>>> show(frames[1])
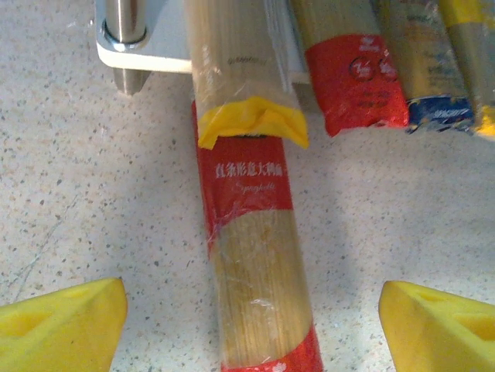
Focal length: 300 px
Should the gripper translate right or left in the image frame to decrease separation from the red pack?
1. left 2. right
2.
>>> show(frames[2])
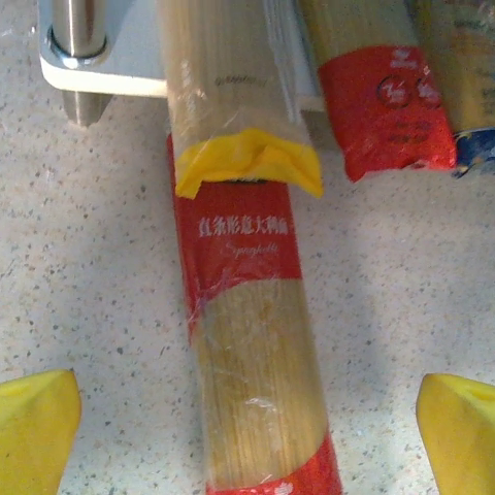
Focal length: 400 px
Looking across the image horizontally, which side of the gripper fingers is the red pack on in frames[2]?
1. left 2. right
2.
